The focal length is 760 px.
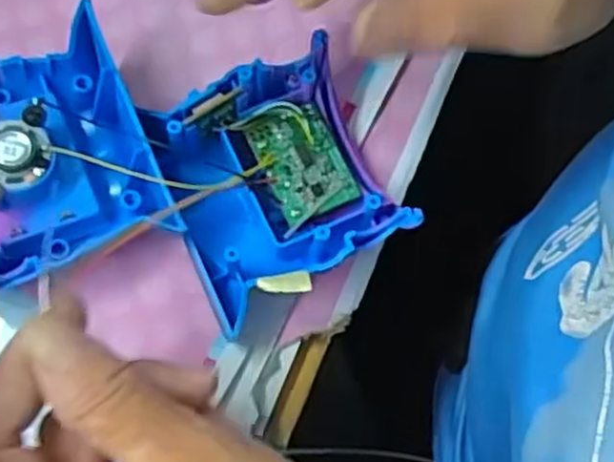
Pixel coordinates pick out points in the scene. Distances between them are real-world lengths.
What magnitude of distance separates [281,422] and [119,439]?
103 mm

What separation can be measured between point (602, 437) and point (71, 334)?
6.28 inches

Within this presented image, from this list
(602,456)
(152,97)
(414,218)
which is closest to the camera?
(602,456)

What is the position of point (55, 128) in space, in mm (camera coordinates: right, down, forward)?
(-94, -38, 282)

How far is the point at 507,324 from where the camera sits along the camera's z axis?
1.110 feet

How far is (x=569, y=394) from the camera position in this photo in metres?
0.259

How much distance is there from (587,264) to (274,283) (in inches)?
5.33

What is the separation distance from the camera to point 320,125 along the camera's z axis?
0.973ft

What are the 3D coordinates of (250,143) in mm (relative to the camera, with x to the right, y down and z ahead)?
(-22, -33, 294)

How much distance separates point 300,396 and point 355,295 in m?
0.045

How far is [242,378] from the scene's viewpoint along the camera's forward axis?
0.932 feet

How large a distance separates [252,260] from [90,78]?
0.094m

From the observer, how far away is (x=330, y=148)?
29.4cm

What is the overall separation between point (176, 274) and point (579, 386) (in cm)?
15.0

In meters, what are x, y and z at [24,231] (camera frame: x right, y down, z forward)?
(-0.101, 0.000, 0.269)

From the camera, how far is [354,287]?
29.8 centimetres

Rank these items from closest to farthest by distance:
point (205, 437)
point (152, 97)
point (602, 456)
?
point (205, 437), point (602, 456), point (152, 97)

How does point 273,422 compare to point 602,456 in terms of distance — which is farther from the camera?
point 273,422

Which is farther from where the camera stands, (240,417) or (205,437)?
(240,417)

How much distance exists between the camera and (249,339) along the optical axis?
288mm

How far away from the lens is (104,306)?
0.947ft

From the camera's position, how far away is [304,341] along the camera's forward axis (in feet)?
0.973
